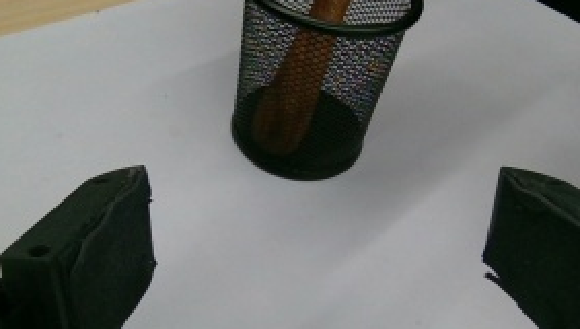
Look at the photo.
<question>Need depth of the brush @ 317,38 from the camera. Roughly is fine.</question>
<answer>195 mm.</answer>
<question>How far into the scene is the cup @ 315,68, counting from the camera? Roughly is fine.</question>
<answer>207 mm.</answer>
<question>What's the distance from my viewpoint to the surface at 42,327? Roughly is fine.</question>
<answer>68 mm.</answer>
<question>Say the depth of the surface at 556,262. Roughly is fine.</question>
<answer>80 mm.</answer>
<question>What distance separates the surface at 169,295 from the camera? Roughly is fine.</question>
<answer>201 mm.</answer>
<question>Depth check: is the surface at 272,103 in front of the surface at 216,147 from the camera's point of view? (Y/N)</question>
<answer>Y.</answer>
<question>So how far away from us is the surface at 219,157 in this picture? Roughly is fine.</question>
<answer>263 mm.</answer>
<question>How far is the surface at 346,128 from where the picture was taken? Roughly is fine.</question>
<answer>241 mm.</answer>
